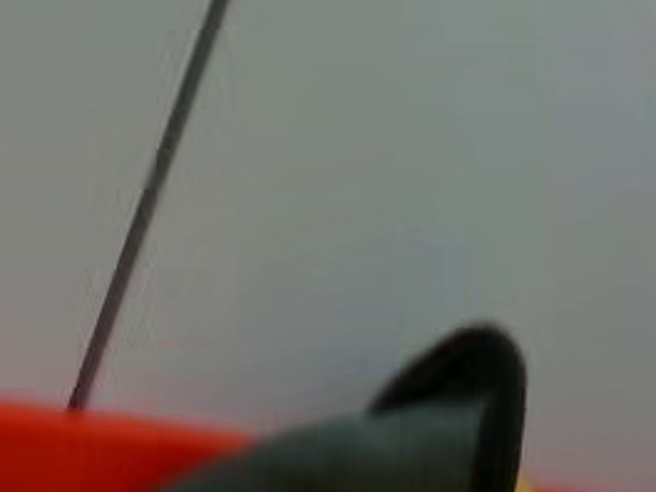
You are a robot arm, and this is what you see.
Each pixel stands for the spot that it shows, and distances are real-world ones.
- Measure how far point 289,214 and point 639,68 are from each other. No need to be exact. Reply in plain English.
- 10 centimetres or so.
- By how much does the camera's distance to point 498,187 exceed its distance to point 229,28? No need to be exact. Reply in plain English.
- Around 6 centimetres, I think.
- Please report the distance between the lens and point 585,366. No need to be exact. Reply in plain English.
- Roughly 42 centimetres from the viewpoint.
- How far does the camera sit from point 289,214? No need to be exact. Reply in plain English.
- About 36 centimetres.
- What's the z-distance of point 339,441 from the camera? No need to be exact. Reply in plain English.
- The depth is 36 centimetres.
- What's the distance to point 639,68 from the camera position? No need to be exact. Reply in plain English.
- 39 centimetres, roughly.
